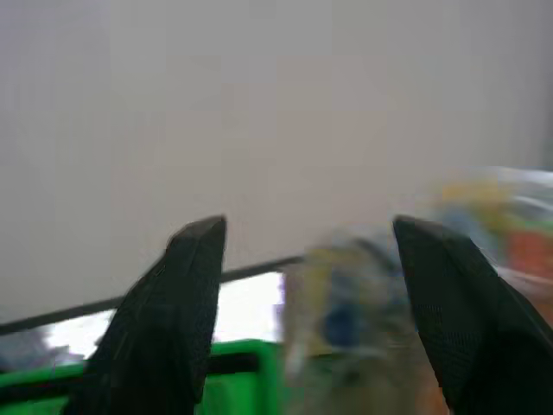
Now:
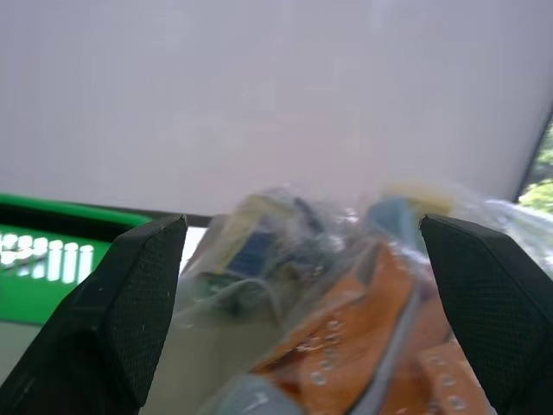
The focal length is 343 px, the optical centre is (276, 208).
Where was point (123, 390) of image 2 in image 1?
on the gripper
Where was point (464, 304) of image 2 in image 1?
on the gripper
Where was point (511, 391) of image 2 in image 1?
on the gripper
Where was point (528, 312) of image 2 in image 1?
on the gripper
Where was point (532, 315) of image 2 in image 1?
on the gripper
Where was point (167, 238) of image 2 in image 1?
on the gripper
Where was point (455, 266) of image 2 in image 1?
on the gripper
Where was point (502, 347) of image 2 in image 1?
on the gripper
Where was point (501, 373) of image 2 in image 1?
on the gripper
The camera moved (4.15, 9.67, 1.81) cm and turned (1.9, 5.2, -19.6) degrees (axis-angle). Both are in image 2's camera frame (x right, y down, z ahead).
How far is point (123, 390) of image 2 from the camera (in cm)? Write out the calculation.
Match in image 1: it moves with the camera, so can't triangulate
Depth by eye ≈ 6.6 cm
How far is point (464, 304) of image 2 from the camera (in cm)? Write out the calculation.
Match in image 1: it moves with the camera, so can't triangulate
Depth by eye ≈ 8.1 cm
